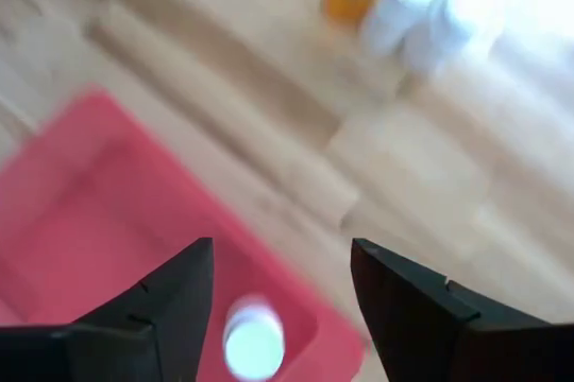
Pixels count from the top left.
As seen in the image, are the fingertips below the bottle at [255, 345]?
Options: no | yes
no
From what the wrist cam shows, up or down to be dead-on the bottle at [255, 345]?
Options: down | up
down
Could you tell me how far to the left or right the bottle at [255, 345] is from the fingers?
10 mm to the left
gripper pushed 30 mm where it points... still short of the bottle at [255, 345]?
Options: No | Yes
Yes
